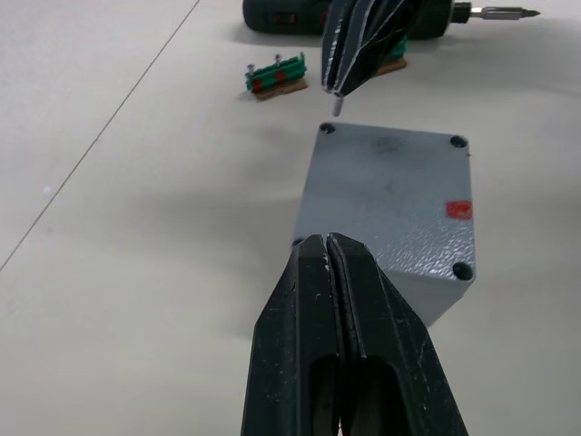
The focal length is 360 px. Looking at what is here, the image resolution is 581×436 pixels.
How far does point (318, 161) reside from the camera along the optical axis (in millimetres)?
152

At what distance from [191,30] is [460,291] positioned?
0.317 meters

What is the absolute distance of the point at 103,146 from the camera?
0.843 ft

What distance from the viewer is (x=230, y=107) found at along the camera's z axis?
26.5cm

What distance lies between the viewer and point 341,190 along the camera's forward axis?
142 mm

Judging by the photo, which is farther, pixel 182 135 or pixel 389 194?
pixel 182 135

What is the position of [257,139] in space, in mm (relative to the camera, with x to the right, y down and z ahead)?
(-23, -54, 246)

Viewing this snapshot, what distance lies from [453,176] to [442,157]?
0.010 m

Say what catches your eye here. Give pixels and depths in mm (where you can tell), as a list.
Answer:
- small screw (337,105)
- box (427,291): 127 mm
- lid (391,182): 143 mm
- small green circuit board (275,77): 248 mm

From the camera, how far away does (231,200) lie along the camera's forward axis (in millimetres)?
220

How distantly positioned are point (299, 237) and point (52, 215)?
0.188 metres

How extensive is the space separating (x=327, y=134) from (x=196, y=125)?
0.136 metres

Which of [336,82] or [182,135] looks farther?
[182,135]

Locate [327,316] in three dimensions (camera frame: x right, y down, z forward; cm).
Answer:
(0.6, 1.7, 6.2)

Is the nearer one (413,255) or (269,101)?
(413,255)

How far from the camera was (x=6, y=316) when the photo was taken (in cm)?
19.7

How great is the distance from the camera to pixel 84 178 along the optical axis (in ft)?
0.799

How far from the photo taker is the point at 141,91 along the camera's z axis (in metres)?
0.284
